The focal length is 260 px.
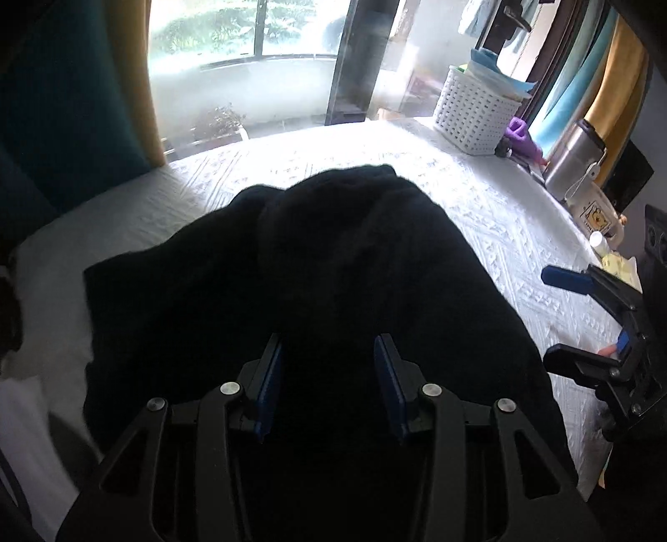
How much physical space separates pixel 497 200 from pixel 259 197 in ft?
0.974

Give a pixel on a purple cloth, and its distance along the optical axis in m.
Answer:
(521, 134), 0.315 m

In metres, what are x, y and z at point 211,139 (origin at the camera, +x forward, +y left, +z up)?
(0.278, 0.157, 0.183)

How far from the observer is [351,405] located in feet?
0.385

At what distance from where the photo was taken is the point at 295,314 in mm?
132

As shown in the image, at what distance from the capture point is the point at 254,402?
0.072 metres

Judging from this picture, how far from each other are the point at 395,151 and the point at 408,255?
19.8cm

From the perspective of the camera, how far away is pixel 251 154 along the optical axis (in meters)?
0.240

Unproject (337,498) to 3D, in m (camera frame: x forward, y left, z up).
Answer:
(0.089, -0.003, -0.105)

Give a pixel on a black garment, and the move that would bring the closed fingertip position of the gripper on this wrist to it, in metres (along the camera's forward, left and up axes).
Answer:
(354,250), offset (0.022, -0.015, 0.051)

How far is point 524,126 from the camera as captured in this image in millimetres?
303

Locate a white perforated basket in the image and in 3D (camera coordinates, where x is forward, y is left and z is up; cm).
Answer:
(475, 113), at (26.8, -20.8, 23.5)

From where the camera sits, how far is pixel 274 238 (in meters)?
0.147

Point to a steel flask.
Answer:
(571, 159)

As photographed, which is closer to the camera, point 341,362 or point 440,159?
point 341,362

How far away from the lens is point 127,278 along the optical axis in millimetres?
130

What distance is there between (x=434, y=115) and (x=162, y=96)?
1.303ft

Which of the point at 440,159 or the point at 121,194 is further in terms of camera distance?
the point at 440,159

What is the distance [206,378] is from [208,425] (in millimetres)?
66

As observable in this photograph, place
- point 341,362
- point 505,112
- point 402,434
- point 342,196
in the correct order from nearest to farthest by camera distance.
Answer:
point 402,434 → point 341,362 → point 342,196 → point 505,112

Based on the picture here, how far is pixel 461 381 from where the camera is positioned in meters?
0.116
